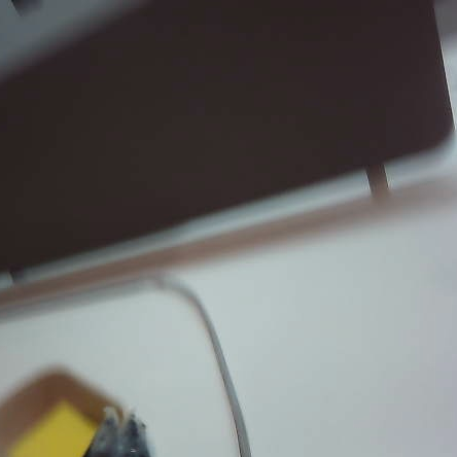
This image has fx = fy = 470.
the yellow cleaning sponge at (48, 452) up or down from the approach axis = down
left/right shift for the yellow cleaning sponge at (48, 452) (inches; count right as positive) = -3.7
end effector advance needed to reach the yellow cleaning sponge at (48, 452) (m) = 0.192
